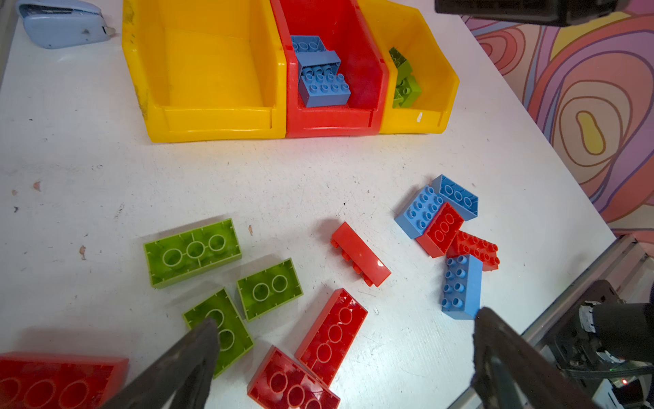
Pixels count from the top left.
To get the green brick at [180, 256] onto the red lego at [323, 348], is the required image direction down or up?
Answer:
down
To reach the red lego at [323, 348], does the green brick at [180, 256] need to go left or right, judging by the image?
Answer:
right
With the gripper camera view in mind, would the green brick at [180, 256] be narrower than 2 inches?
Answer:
yes
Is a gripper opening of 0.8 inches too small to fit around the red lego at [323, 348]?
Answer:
yes
